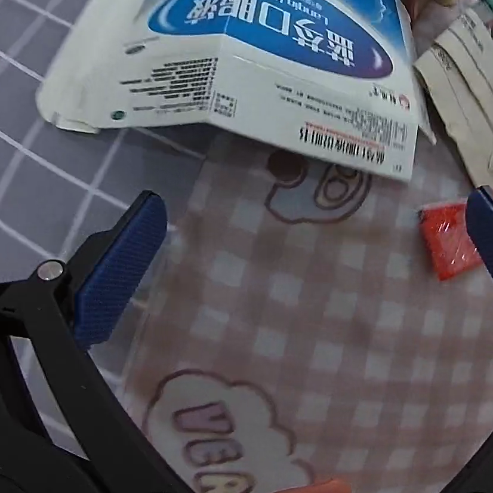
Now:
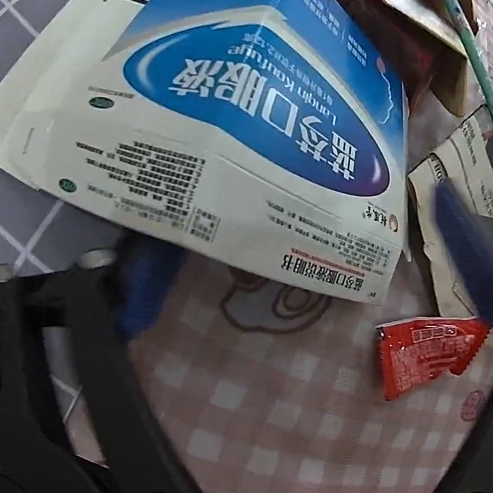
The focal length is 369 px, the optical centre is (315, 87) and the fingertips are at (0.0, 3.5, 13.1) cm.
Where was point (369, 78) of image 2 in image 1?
out of view
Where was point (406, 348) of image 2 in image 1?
[453, 230]
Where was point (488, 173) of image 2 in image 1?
out of view
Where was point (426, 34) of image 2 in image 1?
out of view
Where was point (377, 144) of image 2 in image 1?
[374, 38]
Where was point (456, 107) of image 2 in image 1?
out of view
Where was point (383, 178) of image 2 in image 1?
[385, 65]
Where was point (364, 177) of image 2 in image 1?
[365, 64]
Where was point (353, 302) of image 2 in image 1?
[385, 182]
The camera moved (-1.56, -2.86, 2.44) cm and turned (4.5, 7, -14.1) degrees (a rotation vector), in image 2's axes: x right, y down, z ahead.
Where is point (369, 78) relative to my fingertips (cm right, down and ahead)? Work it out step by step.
Same point in image 1: out of view, so can't triangulate
Depth by eye ≈ 16.0 cm
Right of the camera = (x − centre x) × depth ÷ focal length = (369 − 315) × 16.0 ÷ 369 = 2.3 cm
Down from the camera = (y − centre y) × depth ÷ focal length = (78 − 87) × 16.0 ÷ 369 = -0.4 cm
Offset = (right, down, depth) − fingertips = (2.3, -0.4, 16.0) − (0.0, 3.5, 13.1) = (2.3, -3.9, 2.9) cm
Between the fingers? no
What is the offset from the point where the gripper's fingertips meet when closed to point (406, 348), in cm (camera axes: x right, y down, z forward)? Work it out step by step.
Same point in image 1: (453, 230)
Lens distortion: too large to triangulate
Depth by eye ≈ 13.7 cm
Right of the camera ≈ 4.3 cm
Down from the camera ≈ 12.3 cm
Offset = (right, down, depth) − fingertips = (4.3, 12.3, 13.7) − (0.0, 3.5, 13.1) = (4.3, 8.8, 0.6) cm
Between the fingers? no
